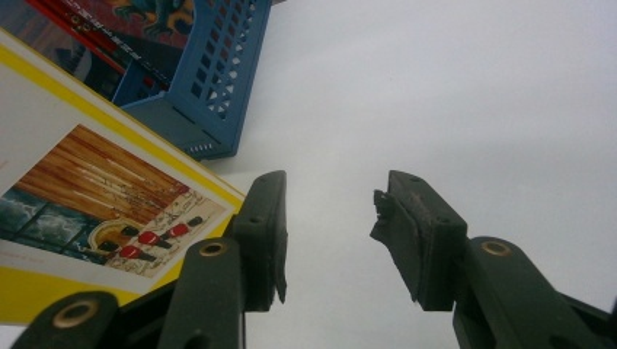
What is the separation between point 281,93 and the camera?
33.2cm

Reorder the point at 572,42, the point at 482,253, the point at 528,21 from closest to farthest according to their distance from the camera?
the point at 482,253 → the point at 572,42 → the point at 528,21

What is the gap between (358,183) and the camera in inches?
9.74

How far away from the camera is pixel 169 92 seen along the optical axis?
0.257 meters

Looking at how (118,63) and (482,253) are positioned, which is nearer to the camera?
(482,253)

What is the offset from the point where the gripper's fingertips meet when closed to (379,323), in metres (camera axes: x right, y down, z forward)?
(0.036, 0.087, 0.086)

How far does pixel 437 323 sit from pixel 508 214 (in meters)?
0.079

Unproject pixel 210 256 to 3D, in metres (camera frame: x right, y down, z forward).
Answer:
(-0.020, 0.017, 0.066)

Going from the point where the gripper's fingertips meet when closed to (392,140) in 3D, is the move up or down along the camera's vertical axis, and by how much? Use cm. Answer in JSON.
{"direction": "up", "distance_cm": 3.4}

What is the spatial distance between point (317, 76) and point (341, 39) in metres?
0.048

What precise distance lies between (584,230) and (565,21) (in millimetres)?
159

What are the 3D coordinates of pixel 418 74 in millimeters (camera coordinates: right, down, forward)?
(93, -84, 266)

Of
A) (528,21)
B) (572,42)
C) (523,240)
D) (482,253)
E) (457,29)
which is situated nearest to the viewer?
(482,253)

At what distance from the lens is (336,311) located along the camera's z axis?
21.3 cm

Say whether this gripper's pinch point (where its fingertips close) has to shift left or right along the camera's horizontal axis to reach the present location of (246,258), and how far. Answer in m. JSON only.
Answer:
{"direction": "left", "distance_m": 0.023}

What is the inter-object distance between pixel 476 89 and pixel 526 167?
0.072 metres

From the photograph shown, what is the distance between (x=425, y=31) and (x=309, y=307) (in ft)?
0.835

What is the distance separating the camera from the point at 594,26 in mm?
220

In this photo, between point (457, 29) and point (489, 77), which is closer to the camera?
point (489, 77)

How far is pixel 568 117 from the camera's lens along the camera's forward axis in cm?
20.2

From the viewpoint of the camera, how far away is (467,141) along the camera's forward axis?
22.4 cm

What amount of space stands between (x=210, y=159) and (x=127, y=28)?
5.75 inches

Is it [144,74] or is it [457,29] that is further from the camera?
[144,74]

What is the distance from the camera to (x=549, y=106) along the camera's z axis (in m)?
0.209

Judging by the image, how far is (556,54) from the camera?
0.222m

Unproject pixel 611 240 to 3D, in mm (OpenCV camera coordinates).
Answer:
(161, 35, 167)

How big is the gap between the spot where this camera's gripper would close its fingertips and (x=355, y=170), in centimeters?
14.4
